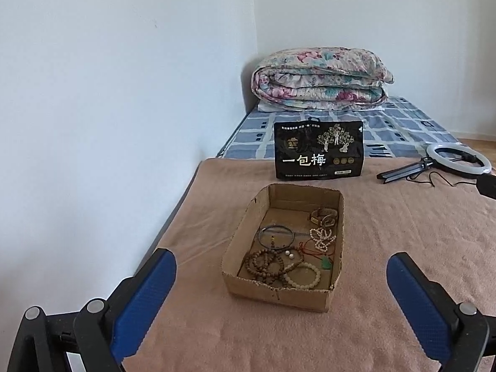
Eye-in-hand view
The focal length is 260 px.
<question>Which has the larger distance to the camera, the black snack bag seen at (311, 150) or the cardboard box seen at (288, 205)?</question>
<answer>the black snack bag</answer>
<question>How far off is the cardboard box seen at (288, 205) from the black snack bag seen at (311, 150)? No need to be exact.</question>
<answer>about 7 in</answer>
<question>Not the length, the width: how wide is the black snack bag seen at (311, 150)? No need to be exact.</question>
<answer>about 6 in</answer>
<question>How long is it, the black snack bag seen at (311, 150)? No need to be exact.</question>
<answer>about 9 in</answer>
